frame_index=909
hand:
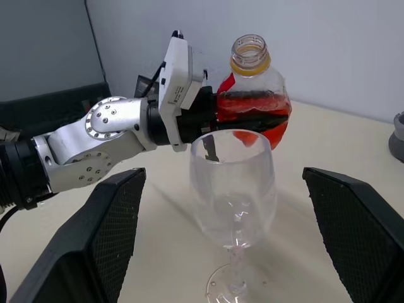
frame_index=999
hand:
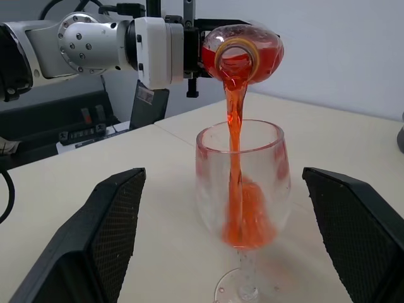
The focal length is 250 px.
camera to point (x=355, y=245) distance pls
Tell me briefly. Roughly 0.069m from the viewpoint.
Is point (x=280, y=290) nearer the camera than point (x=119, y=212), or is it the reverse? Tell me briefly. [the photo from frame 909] Point (x=119, y=212) is the nearer one.
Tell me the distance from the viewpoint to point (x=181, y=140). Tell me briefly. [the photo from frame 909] Around 0.257m.
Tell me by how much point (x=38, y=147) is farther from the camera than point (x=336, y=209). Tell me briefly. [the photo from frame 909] Point (x=38, y=147) sits 0.159m further back.
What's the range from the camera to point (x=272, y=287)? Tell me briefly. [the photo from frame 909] It's about 0.253m away.
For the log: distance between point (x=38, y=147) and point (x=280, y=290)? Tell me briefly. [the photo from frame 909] Just about 0.279m.
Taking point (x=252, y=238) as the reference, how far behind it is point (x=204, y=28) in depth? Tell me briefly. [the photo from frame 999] Estimated 0.046m.
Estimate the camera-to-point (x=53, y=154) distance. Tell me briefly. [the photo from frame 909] The depth is 0.245m.
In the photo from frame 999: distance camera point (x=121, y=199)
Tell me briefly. Around 0.074m.
